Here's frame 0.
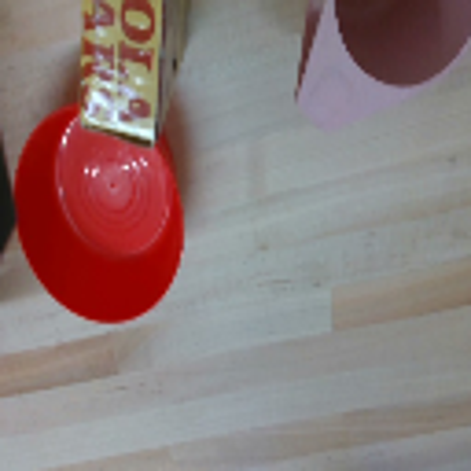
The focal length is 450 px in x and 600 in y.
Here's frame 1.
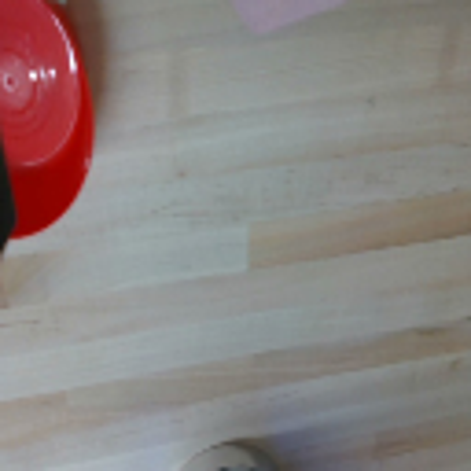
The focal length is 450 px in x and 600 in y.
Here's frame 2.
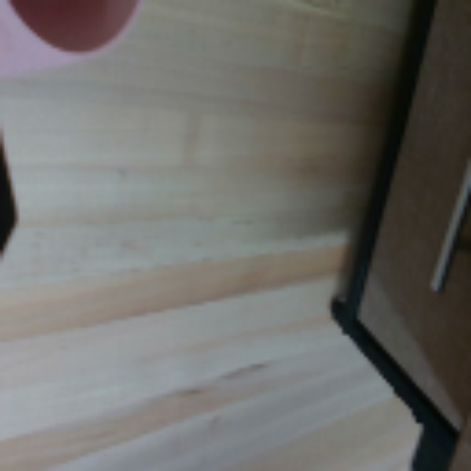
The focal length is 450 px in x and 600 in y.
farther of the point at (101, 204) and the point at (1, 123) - the point at (101, 204)
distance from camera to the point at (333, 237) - 574 mm
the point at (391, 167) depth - 570 mm
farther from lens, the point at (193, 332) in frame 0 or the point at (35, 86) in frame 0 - the point at (193, 332) in frame 0
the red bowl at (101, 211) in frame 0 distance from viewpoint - 344 mm
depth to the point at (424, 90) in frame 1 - 346 mm
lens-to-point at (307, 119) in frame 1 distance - 338 mm
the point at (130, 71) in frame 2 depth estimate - 372 mm
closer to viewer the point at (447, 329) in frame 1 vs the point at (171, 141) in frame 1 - the point at (171, 141) in frame 1
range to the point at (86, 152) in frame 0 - 332 mm
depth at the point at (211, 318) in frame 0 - 380 mm
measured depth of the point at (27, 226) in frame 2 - 367 mm
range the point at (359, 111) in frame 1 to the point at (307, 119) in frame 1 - 40 mm
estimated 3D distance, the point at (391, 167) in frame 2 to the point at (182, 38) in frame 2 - 308 mm
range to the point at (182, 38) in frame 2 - 386 mm
